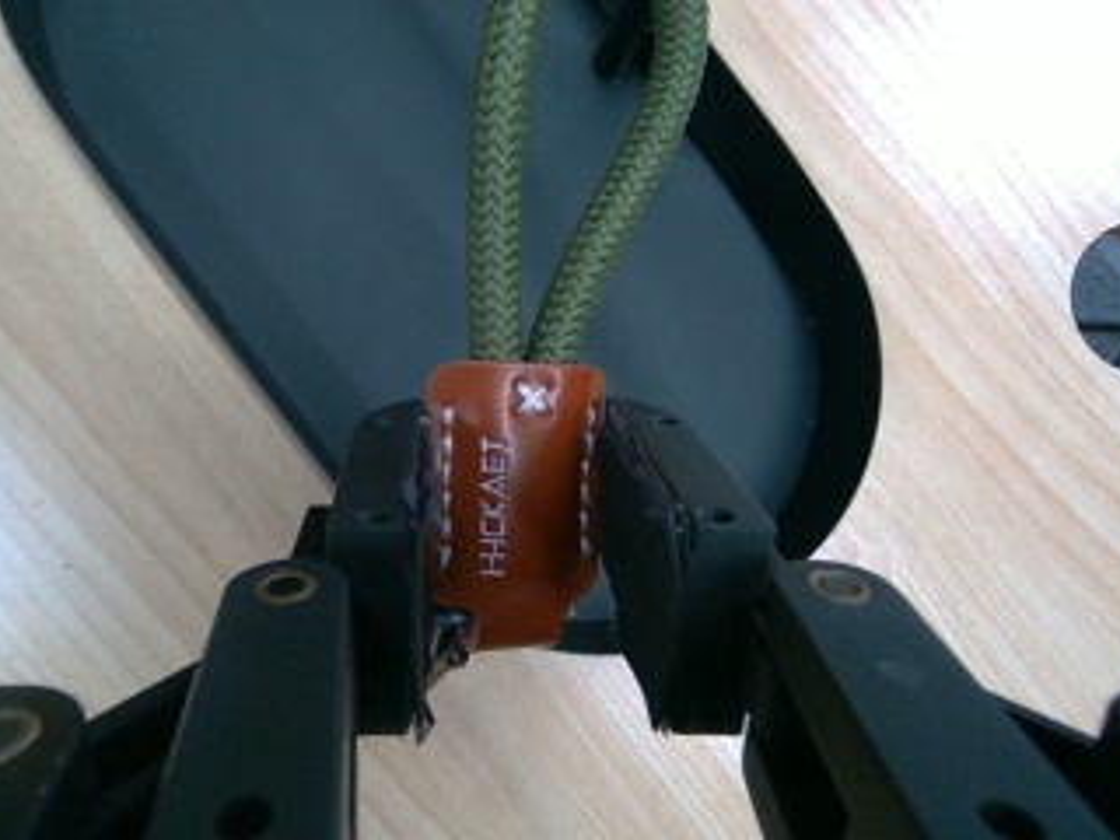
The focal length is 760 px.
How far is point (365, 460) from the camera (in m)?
0.083
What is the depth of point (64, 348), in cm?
22.4
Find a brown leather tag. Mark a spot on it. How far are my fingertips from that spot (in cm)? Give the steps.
Where the fingertips would meet: pixel (510, 463), depth: about 11.2 cm
Brown leather tag: pixel (509, 411), depth: about 8.4 cm
Forward = object depth - fingertip depth = 8.4 - 11.2 = -2.8 cm
Right of the fingertips: about -0.2 cm
Down from the fingertips: about -0.7 cm
Total distance = sqrt(forward^2 + right^2 + down^2) = sqrt((-2.8)^2 + (-0.2)^2 + (-0.7)^2) = 2.9 cm
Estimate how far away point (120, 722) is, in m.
0.062
